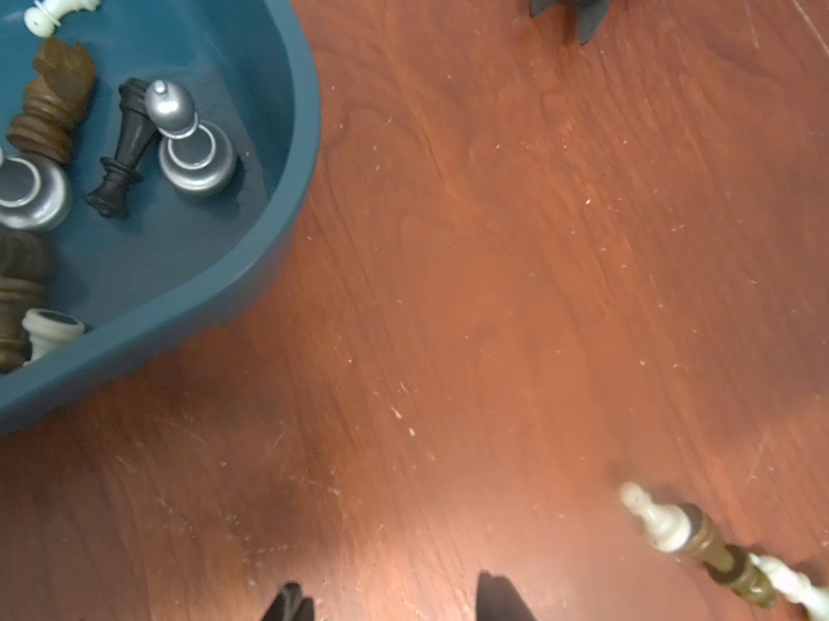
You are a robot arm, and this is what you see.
Prompt: Measure the gap from the fingertips to the teal storage box at pixel column 299, row 121. Use mm. Just the number.
Response: 100

